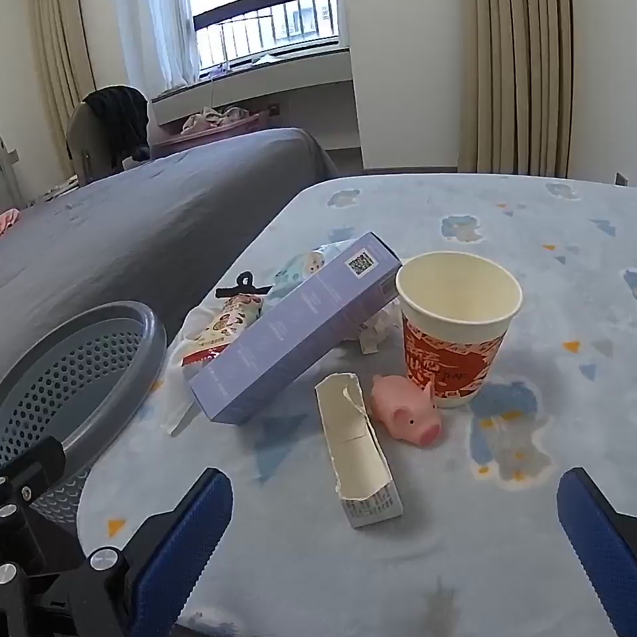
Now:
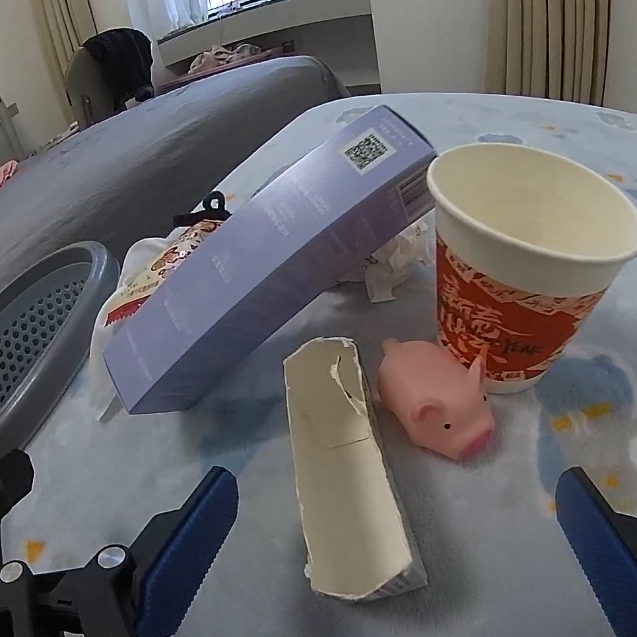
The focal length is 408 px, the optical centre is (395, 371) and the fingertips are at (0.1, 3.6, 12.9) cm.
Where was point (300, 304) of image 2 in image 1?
[318, 357]
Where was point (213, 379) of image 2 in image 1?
[261, 403]
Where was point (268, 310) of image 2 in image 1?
[302, 359]
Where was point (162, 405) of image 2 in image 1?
[230, 418]
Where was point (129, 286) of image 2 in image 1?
[194, 339]
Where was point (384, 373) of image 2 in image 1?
[373, 396]
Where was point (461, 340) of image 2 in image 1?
[419, 373]
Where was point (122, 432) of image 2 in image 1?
[189, 441]
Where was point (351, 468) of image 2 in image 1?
[354, 453]
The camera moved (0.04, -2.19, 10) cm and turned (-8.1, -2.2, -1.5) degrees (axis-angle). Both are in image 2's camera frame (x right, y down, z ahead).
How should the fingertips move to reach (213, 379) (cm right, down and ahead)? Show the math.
Match in image 1: (261, 403)
Lens distortion: too large to triangulate
Depth ≈ 16.1 cm
Right of the camera ≈ -7.7 cm
Down from the camera ≈ 0.3 cm
From the fingertips = (right, down, depth) - fingertips = (-7.7, 0.3, 16.1) - (0.1, 3.6, 12.9) = (-7.8, -3.3, 3.2) cm
Would the fingertips close on that exact spot? no
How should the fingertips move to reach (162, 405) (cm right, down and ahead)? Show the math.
Match in image 1: (230, 418)
Lens distortion: too large to triangulate
Depth ≈ 15.0 cm
Right of the camera ≈ -9.8 cm
Down from the camera ≈ 1.4 cm
From the fingertips = (right, down, depth) - fingertips = (-9.8, 1.4, 15.0) - (0.1, 3.6, 12.9) = (-9.9, -2.2, 2.1) cm
Would the fingertips close on that exact spot? no
